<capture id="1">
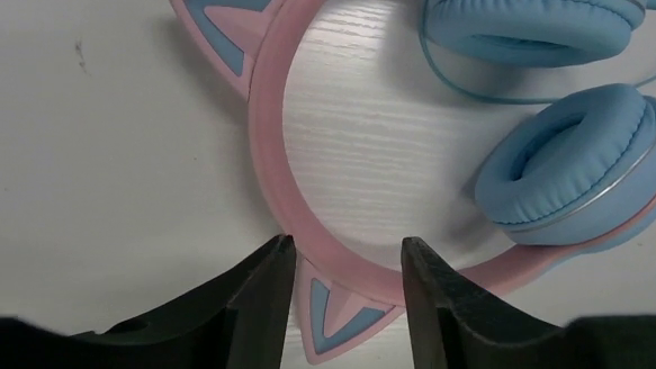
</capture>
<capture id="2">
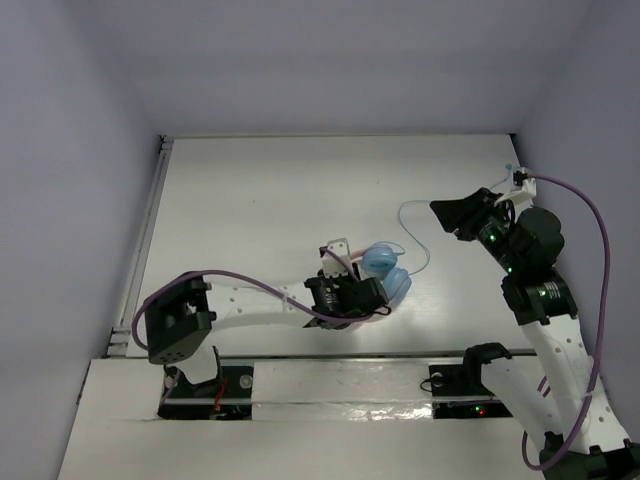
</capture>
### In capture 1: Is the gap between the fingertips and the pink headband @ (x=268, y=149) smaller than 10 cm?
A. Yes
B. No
A.

